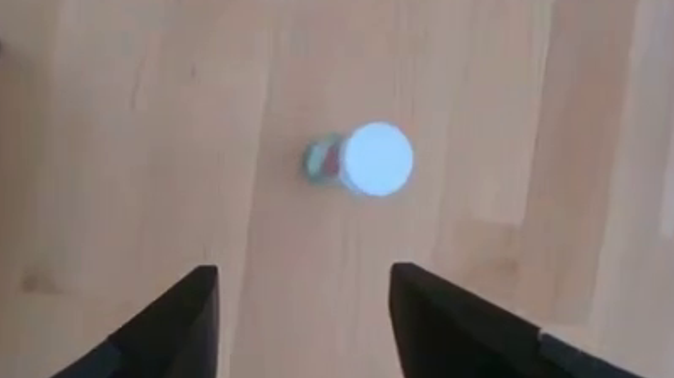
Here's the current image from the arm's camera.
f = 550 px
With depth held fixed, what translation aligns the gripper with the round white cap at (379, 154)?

1.3 in right, 0.0 in up.

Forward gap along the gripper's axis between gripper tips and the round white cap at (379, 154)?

Around 3.7 in.

